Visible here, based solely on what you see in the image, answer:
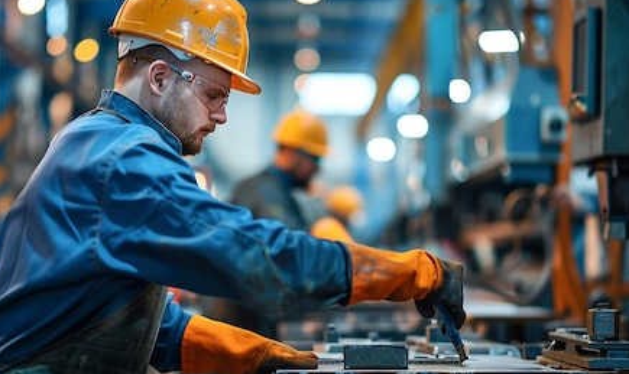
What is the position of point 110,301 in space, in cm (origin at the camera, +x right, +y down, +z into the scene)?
(-42, 24, 229)

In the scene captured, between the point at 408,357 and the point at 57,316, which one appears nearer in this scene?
the point at 57,316

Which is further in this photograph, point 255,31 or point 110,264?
point 255,31

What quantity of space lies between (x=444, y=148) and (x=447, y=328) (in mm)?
7624

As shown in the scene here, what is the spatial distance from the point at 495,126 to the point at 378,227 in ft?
49.1

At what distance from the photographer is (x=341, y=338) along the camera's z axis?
3.72 meters

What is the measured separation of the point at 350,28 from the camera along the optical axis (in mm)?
20911

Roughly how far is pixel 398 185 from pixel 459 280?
44.1 ft

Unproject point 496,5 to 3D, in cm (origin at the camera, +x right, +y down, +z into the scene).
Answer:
(150, -150, 924)

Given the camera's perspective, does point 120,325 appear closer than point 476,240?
Yes

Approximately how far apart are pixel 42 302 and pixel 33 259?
0.09 m

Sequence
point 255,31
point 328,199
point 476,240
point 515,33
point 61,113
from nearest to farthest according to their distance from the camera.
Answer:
point 515,33
point 476,240
point 61,113
point 328,199
point 255,31

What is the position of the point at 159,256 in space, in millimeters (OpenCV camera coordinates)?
(-291, 131, 2087)

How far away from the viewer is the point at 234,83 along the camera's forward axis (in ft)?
9.17

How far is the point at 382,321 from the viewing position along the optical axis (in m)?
5.47

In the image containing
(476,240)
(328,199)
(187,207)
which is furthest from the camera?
(328,199)

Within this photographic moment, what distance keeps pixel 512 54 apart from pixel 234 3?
553cm

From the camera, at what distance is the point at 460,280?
2.37 m

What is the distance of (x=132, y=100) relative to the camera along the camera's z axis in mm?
2546

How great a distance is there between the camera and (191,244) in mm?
2053

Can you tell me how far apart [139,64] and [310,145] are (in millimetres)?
3871

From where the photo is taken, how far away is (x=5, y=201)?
11.0 m

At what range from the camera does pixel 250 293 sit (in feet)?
6.89
